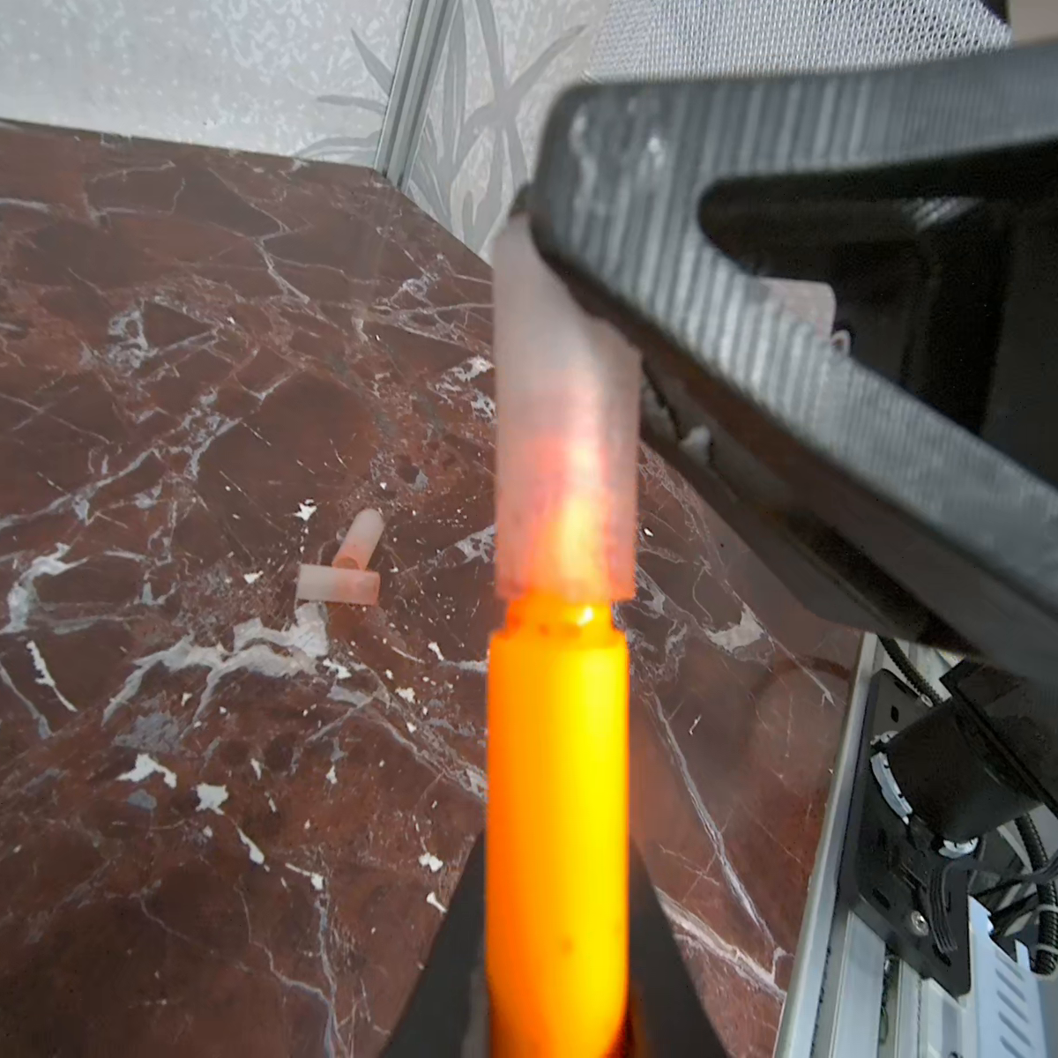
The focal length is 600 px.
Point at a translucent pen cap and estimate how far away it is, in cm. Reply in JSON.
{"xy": [547, 391], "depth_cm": 5.7}
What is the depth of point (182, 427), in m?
0.315
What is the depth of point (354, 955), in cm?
19.8
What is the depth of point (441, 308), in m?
0.546
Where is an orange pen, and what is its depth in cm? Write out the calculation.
Location: (576, 780)
Opposite edges: (493, 637), (624, 638)
Size in the image = √((624 − 493)² + (638 − 637)²) = 131 px
Physical size ≈ 1.3 cm
Distance = focal length × physical size ÷ size in the image = 600 × 1.3 ÷ 131 = 6.0 cm
